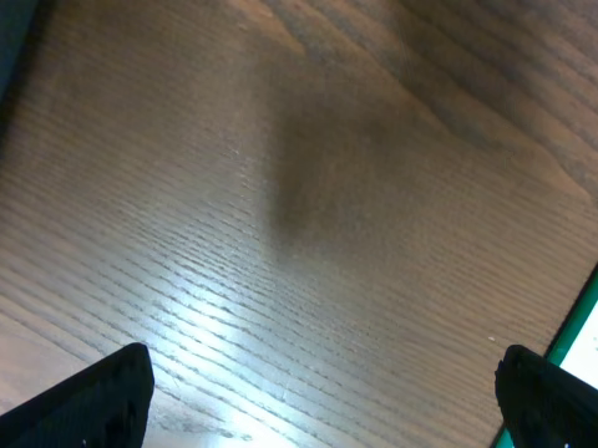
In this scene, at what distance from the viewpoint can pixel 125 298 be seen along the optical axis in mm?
200

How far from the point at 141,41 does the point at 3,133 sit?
77mm

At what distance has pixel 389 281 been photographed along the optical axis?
198mm

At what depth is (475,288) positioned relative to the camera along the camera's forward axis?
0.198 metres

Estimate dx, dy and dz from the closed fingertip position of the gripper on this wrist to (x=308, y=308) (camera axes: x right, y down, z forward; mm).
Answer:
(0, 7, 104)

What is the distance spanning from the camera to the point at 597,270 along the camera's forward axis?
195 mm

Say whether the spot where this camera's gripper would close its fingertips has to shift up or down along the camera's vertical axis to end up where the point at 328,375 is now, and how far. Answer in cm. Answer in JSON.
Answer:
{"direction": "down", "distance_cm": 4.2}

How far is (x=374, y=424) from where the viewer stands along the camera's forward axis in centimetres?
20.5

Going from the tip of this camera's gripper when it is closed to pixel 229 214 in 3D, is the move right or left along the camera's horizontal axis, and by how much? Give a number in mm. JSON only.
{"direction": "left", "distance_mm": 37}

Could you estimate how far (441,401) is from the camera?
0.666ft

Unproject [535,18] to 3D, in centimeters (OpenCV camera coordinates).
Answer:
(11.3, -9.9, 18.6)

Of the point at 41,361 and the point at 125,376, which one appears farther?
the point at 41,361

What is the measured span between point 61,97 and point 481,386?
0.815 feet

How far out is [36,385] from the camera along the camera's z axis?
204 mm

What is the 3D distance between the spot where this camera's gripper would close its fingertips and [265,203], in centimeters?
11.1

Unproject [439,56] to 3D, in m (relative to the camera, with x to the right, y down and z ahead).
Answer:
(0.067, -0.080, 0.188)

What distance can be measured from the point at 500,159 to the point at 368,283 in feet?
0.290

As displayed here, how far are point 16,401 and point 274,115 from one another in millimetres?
189

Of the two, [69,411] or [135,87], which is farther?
[135,87]

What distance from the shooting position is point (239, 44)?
0.620ft

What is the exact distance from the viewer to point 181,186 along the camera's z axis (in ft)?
0.640

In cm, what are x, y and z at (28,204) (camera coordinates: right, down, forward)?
(-12.7, -0.9, 19.6)

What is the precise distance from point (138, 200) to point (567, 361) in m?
0.225

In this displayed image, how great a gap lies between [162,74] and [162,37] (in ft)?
0.054

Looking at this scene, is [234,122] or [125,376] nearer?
[125,376]
